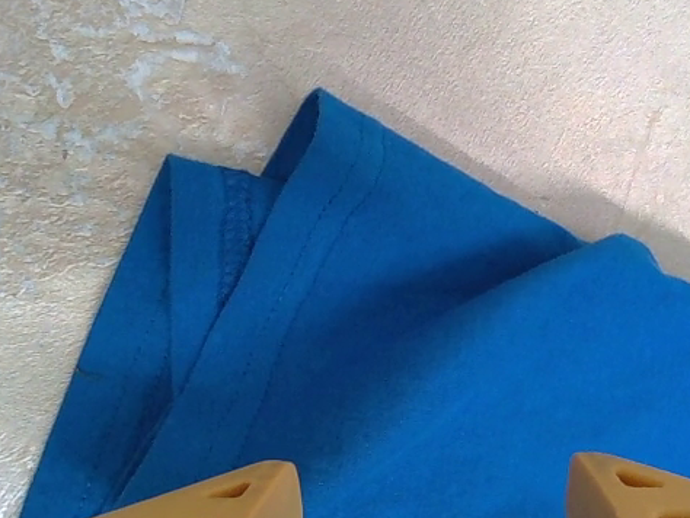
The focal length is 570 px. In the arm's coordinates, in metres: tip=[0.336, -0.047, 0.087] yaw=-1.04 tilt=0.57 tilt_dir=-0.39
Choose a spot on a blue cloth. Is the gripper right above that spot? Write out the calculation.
Blue cloth: pixel (350, 313)
Going straight down, the gripper lands at: (315, 374)
Offset right in the picture ≈ 0.010 m
Offset up in the picture ≈ 0.016 m
Picture right, in the arm's axes = (cos(yaw), sin(yaw)) = (cos(-1.04), sin(-1.04)) = (0.506, -0.862)
Picture up, in the arm's axes = (-sin(yaw), cos(yaw)) = (0.862, 0.506)
Move = offset right × picture right + offset up × picture up = 0.010 × (0.506, -0.862) + 0.016 × (0.862, 0.506) = (0.019, -0.001) m
New position = tip + move = (0.336, -0.047) + (0.019, -0.001) = (0.355, -0.048) m
Length of the move = √(0.019² + (-0.001)²) = 0.019 m
Lined up (within 0.02 m)? 0.019 < 0.02, so yes
